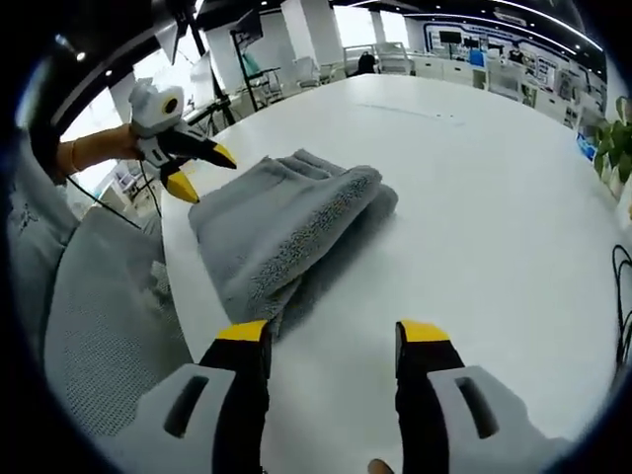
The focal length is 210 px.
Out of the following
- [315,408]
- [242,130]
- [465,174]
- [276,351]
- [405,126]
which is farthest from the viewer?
[242,130]

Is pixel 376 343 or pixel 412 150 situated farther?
pixel 412 150

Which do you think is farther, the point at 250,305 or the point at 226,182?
the point at 226,182

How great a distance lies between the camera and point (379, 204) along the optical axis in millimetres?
198

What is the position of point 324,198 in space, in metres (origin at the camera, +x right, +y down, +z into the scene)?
(-0.001, -0.022, 0.148)

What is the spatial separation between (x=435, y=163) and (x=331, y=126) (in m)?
0.252

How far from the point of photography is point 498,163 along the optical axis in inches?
9.16

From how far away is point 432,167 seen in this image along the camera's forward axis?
0.254m

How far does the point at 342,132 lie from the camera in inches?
14.96

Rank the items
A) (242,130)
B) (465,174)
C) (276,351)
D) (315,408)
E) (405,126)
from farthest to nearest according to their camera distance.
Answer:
(242,130) → (405,126) → (465,174) → (276,351) → (315,408)

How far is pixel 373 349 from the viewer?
0.133 meters

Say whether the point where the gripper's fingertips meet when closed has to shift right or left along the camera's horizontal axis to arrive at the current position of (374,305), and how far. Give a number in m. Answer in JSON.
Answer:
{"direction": "right", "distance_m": 0.027}

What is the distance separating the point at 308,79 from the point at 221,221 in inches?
141.06

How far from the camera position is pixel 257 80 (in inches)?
74.60

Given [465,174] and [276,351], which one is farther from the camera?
[465,174]

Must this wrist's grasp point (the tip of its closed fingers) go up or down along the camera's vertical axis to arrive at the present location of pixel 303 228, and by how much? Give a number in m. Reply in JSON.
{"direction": "up", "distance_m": 0.056}

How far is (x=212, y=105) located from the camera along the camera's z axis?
647 mm

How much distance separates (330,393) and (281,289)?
0.284ft

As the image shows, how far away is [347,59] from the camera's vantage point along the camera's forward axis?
2.310m

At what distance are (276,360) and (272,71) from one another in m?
2.174

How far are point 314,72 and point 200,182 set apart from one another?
3424mm

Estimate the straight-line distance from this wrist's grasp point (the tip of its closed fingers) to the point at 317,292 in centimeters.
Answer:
5.1

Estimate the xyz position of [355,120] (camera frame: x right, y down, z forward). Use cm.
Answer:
(6.3, -24.3, 41.7)

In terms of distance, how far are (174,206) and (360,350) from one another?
1.458ft

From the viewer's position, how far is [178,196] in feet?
0.661

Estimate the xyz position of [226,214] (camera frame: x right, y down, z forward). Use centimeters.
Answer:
(-10.6, -1.6, 20.4)

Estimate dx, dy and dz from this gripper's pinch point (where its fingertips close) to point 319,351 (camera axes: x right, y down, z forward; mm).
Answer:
(-17, 38, 13)
